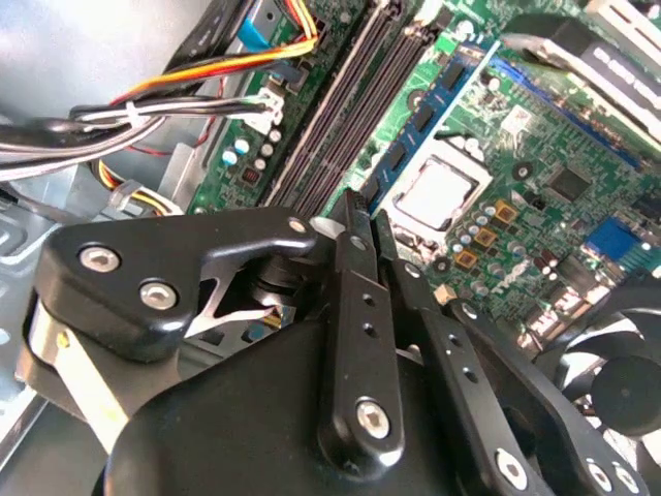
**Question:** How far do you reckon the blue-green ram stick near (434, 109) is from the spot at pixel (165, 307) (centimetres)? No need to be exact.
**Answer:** 12 cm

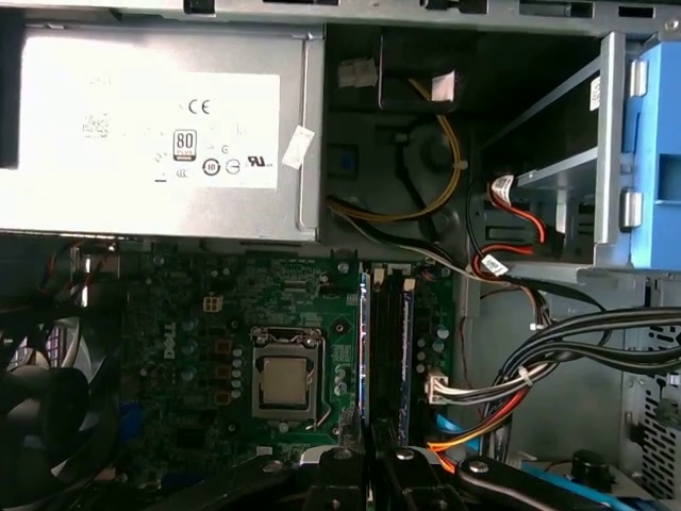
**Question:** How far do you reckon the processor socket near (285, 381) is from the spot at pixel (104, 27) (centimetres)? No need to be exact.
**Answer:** 23 cm

